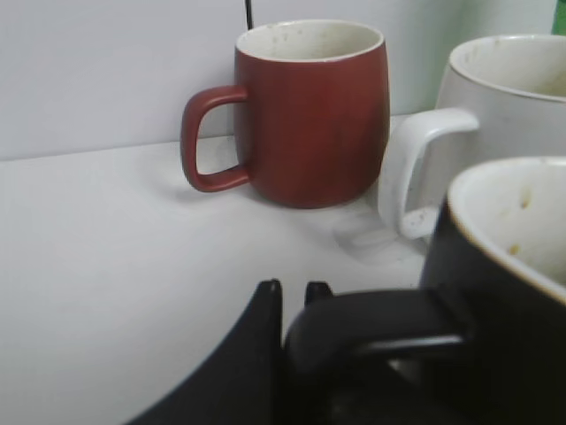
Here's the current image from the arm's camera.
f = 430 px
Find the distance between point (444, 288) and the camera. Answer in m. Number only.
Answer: 0.076
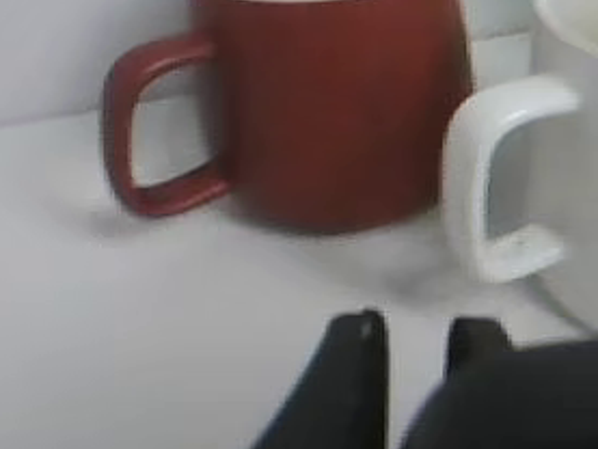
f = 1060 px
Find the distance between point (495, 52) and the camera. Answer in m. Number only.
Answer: 0.422
